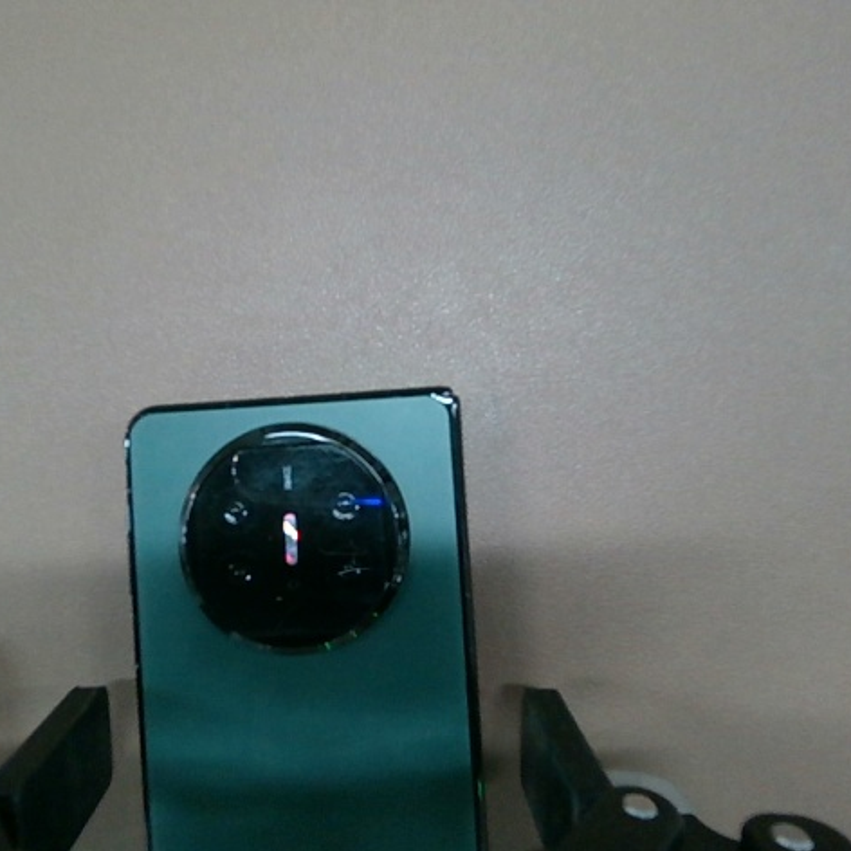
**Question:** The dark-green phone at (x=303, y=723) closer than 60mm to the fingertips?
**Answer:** yep

